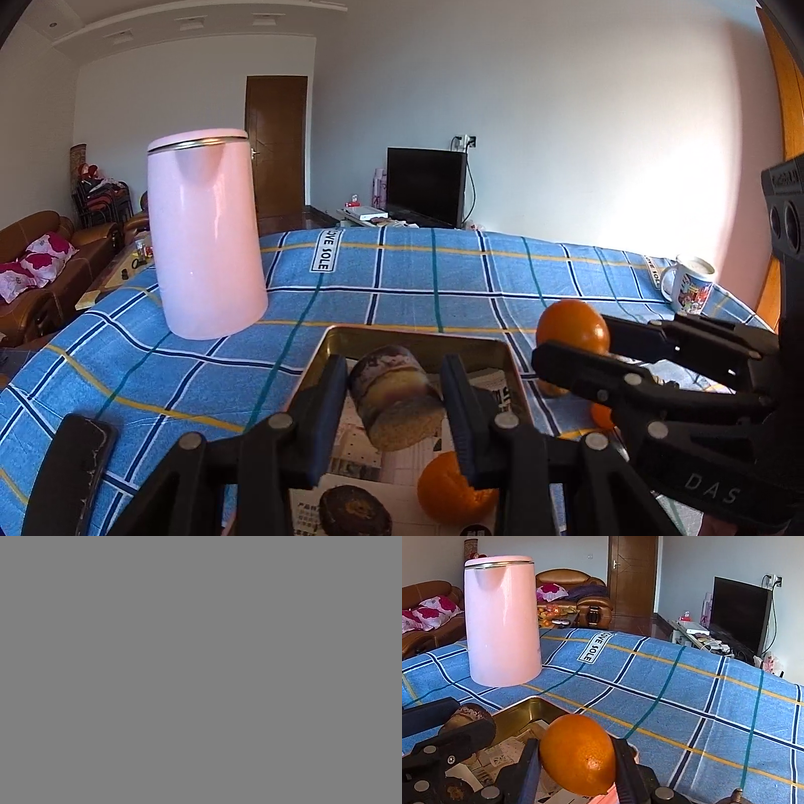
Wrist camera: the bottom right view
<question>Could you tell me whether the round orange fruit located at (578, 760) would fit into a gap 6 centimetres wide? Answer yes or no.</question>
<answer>Yes</answer>
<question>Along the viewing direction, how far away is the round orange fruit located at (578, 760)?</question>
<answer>Approx. 10.1 centimetres</answer>
